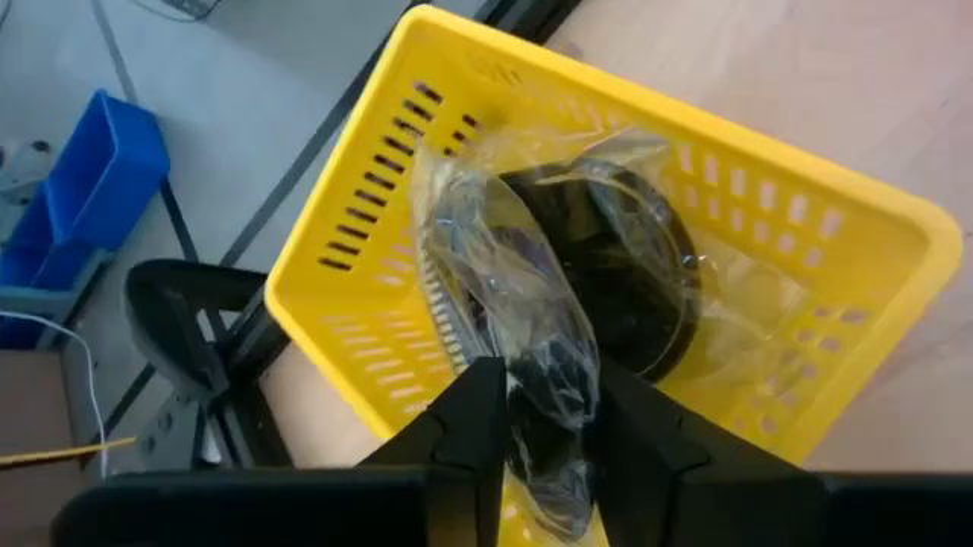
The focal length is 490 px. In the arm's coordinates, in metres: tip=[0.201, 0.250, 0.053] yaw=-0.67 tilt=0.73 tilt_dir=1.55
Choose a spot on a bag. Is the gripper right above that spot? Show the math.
Bag: at (561, 357)
Spot straight below the gripper: (610, 370)
Offset right in the image: about 0.013 m, after correcting for the viewing angle (in raw pixels, the point is left of the landing spot)
Offset up in the image: about 0.000 m
Image right, in the arm's axes = (cos(yaw), sin(yaw)) = (cos(-0.67), sin(-0.67)) = (0.784, -0.621)
Image up, in the arm's axes = (-sin(yaw), cos(yaw)) = (0.621, 0.784)
Move = offset right * image right + offset up * image up = 0.013 * (0.784, -0.621) + 0.000 * (0.621, 0.784) = (0.010, -0.008) m
Target = tip + move = (0.201, 0.250) + (0.010, -0.008) = (0.211, 0.242) m
Length of the move = sqrt(0.010^2 + (-0.008)^2) = 0.013 m
Lined up (within 0.02 m)? 0.013 < 0.02, so yes
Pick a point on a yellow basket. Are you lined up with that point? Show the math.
Yellow basket: at (852, 228)
Spot straight below the gripper: (610, 370)
Offset right in the image: about 0.063 m
Offset up in the image: about 0.025 m
Image right, in the arm's axes = (cos(yaw), sin(yaw)) = (cos(-0.67), sin(-0.67)) = (0.784, -0.621)
Image up, in the arm's axes = (-sin(yaw), cos(yaw)) = (0.621, 0.784)
Move = offset right * image right + offset up * image up = 0.063 * (0.784, -0.621) + 0.025 * (0.621, 0.784) = (0.065, -0.020) m
Target = tip + move = (0.201, 0.250) + (0.065, -0.020) = (0.266, 0.230) m
Length of the move = sqrt(0.065^2 + (-0.020)^2) = 0.068 m
Lined up (within 0.02 m)? 0.068 >= 0.02, so no
